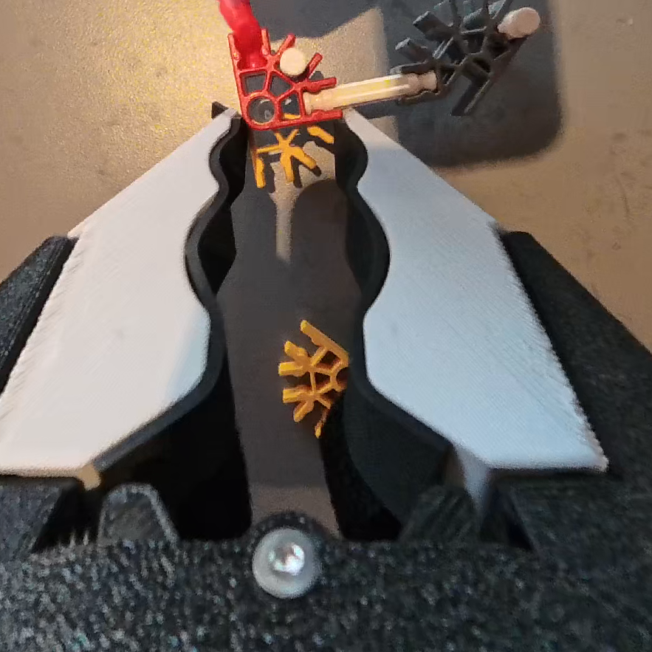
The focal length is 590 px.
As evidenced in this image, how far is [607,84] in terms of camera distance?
16.2cm

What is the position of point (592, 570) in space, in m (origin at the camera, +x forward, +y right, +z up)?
(0.062, 0.024, -0.021)

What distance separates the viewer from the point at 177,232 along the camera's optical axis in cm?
9.3

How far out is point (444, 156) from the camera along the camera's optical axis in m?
0.17

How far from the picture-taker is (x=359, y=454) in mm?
84

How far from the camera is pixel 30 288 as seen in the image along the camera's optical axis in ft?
0.28

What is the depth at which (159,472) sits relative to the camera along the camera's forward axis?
72mm

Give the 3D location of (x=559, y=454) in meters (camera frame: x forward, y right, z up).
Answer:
(0.070, 0.025, -0.012)

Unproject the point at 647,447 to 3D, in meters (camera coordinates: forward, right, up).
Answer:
(0.071, 0.034, -0.012)

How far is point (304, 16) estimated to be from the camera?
0.15m

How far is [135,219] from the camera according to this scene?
95mm

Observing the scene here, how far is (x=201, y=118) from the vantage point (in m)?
0.16
